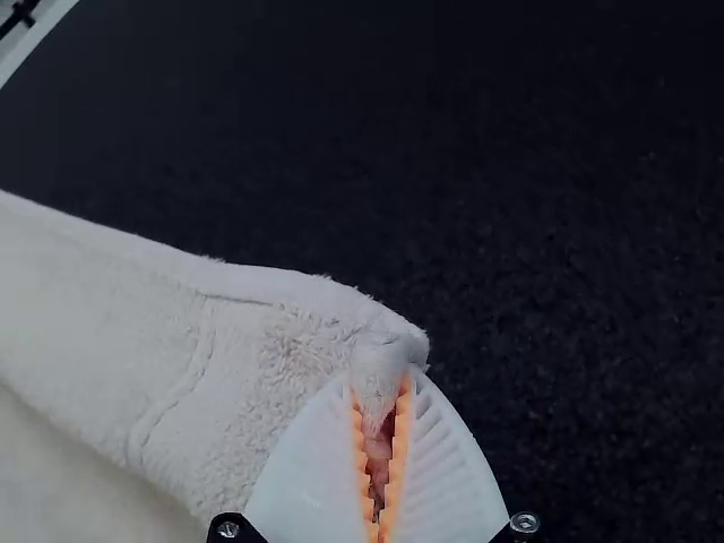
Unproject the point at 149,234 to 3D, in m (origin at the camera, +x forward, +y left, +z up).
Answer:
(0.266, 0.099, 0.022)

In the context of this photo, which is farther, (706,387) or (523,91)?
(523,91)

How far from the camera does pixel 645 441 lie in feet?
0.508

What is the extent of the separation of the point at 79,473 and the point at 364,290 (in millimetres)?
119

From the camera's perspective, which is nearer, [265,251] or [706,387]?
[706,387]

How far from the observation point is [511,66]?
0.831 ft

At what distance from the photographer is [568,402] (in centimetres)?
17.0

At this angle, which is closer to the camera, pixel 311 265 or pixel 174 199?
pixel 311 265

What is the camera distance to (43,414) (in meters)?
0.194

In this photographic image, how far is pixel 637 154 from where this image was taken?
20.5 centimetres

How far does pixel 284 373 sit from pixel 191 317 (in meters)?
0.045

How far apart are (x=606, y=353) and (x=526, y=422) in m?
0.032

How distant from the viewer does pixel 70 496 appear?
17.2 cm

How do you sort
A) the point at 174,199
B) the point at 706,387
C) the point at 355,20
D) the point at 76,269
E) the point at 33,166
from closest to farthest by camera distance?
the point at 706,387
the point at 76,269
the point at 174,199
the point at 355,20
the point at 33,166

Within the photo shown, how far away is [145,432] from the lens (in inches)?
6.71

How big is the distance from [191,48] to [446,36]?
191 millimetres

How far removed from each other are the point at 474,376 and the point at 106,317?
0.129 metres

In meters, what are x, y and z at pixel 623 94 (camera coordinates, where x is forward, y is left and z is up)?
(0.222, -0.102, 0.076)

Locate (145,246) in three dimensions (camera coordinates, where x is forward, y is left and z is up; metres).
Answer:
(0.240, 0.091, 0.015)

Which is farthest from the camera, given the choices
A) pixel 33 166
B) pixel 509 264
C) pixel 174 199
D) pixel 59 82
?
pixel 59 82

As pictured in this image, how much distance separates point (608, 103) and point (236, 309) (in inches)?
6.32

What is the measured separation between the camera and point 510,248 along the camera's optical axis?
0.205 m

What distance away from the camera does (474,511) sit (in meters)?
0.080
